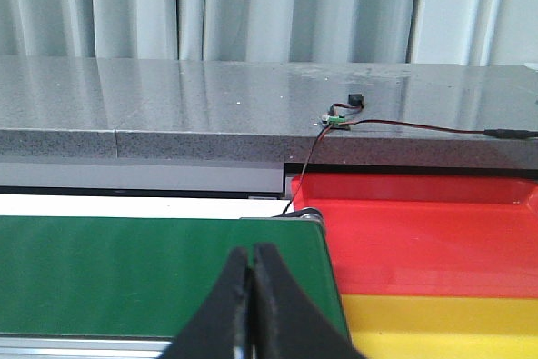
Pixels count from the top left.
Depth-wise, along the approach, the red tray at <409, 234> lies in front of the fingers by 36.2 cm.
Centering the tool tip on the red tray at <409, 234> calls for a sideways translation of 18.2 cm to the right.
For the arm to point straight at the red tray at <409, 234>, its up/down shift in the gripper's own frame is 19.6 cm down.
